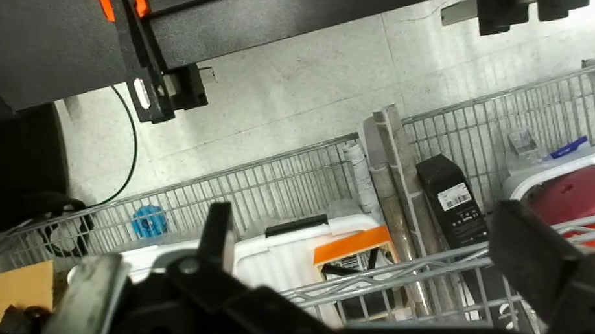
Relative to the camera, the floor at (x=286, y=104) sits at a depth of 109 centimeters.
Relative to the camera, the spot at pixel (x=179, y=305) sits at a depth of 10 centimeters.
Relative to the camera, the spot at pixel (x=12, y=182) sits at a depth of 91 centimeters.
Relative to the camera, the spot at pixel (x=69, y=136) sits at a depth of 113 centimeters.
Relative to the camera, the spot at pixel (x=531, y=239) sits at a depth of 13 centimeters.
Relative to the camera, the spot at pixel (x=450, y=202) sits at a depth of 87 centimeters.
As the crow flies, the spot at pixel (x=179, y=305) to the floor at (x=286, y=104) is 100 centimeters.
